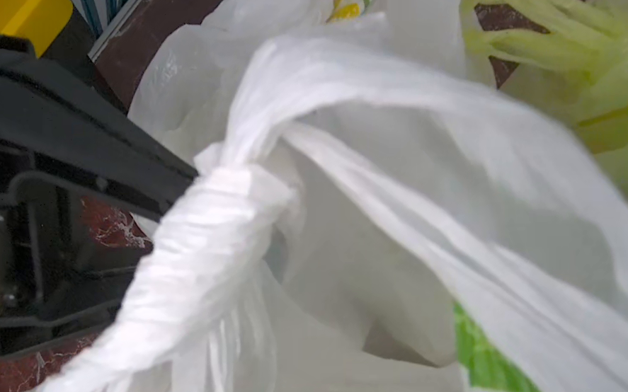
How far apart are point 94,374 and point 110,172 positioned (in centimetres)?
4.3

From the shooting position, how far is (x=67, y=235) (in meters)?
0.124

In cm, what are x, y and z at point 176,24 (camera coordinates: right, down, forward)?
(-15.0, -16.8, 52.2)

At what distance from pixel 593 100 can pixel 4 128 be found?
0.260 meters

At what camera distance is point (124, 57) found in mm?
518

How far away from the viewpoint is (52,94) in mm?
112

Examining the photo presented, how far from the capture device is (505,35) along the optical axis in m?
0.307

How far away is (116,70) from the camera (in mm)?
514

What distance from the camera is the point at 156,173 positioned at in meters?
0.108

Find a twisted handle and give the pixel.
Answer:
(213, 245)

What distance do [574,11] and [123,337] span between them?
298 millimetres

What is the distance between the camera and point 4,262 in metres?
0.104

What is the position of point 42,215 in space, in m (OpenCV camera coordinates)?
(-0.067, 0.004, 0.109)

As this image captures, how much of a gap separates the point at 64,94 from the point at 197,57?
0.227m

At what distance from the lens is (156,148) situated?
0.120m
